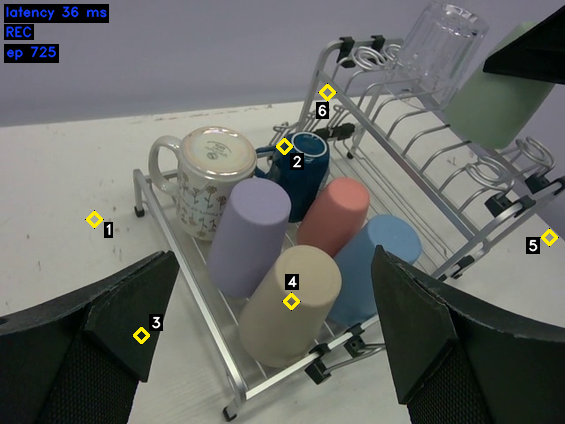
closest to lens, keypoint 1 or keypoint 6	Keypoint 1.
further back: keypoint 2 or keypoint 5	Keypoint 5.
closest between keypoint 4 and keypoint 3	Keypoint 3.
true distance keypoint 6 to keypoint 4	666 millimetres.
